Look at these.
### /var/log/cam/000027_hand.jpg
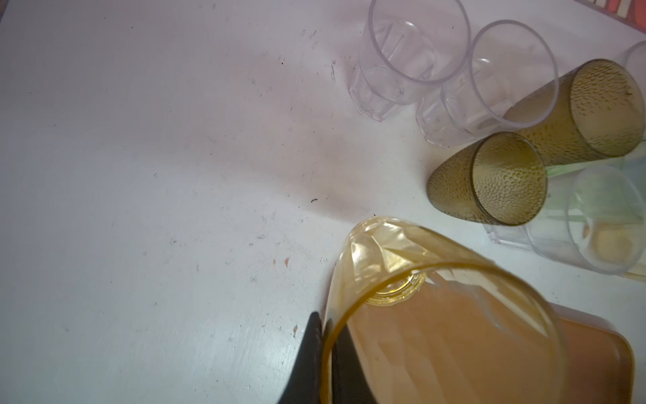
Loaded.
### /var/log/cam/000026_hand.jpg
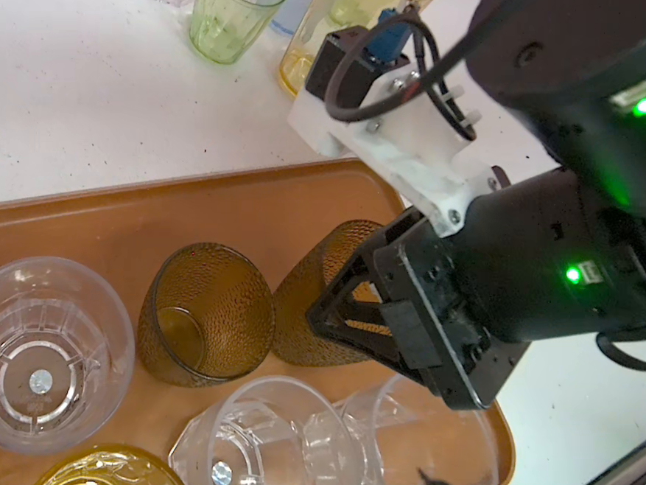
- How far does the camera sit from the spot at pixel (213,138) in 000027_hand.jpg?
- The depth is 228mm.
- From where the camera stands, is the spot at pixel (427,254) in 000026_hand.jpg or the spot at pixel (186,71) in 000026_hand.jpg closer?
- It looks like the spot at pixel (427,254) in 000026_hand.jpg is nearer.
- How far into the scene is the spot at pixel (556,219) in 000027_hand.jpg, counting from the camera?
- That's 186mm.
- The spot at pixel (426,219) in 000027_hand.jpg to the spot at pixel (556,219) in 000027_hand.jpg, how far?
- Best guess: 104mm.
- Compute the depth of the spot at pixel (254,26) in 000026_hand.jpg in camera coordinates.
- Its depth is about 417mm.
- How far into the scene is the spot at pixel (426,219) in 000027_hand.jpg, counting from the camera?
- Depth: 257mm.
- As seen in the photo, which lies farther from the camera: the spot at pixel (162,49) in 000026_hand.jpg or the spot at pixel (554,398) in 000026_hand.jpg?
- The spot at pixel (554,398) in 000026_hand.jpg is further.
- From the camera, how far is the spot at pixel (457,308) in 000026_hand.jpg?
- Estimated at 216mm.
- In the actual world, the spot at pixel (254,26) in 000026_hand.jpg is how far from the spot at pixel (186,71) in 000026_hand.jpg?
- Around 71mm, point to point.
